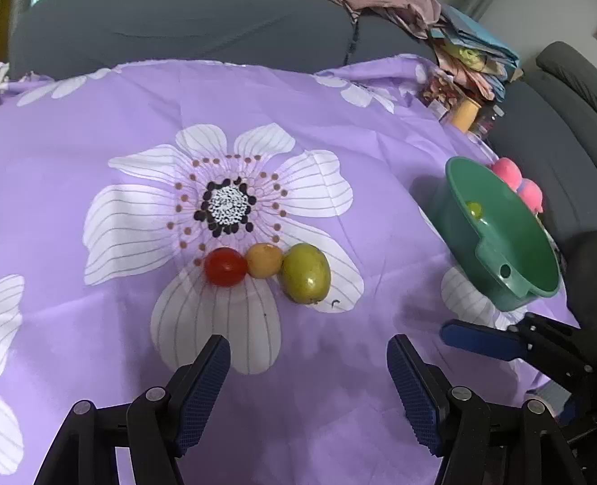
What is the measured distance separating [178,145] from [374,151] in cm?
24.9

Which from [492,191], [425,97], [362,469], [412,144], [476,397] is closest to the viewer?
[476,397]

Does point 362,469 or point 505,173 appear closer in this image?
point 362,469

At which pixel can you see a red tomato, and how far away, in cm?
(224, 266), 17.6 cm

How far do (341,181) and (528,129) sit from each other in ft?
2.604

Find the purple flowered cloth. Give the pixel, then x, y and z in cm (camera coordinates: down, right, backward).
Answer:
(336, 407), at (10.4, 2.3, -15.2)

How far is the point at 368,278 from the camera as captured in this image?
0.225m

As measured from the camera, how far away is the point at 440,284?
0.730 feet

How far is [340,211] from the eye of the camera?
0.248 meters

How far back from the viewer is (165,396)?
69 mm

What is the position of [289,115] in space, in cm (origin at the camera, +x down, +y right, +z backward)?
(-17.3, -1.3, -35.0)

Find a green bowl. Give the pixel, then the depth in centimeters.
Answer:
[457, 209], 23.0 centimeters

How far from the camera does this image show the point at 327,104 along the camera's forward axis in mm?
411

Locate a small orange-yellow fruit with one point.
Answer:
(264, 261)

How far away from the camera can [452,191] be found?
23.4 cm

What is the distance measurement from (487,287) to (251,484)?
0.242m

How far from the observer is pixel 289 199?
236mm

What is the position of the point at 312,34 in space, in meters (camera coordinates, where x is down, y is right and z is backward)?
(-0.448, 0.023, -0.474)

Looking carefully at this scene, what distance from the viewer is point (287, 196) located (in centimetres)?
23.6

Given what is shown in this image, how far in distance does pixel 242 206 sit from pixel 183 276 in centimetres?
7.4

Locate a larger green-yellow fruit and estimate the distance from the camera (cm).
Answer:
(306, 273), 18.1 cm
